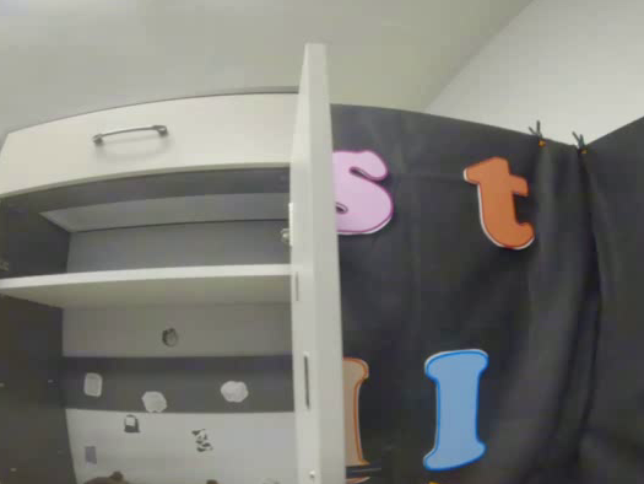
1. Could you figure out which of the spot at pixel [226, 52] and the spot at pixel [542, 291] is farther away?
the spot at pixel [226, 52]
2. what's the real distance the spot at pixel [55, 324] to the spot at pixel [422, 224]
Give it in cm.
78.3 centimetres
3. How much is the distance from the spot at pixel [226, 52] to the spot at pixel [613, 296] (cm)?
181.4 centimetres
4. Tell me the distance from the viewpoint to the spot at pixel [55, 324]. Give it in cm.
62.1 centimetres
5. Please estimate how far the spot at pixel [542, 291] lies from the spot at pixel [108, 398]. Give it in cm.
94.1 centimetres
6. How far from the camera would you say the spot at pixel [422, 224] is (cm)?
81.4 centimetres
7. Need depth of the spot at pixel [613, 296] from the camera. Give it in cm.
70.8 centimetres
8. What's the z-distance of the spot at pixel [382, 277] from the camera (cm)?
77.2 centimetres
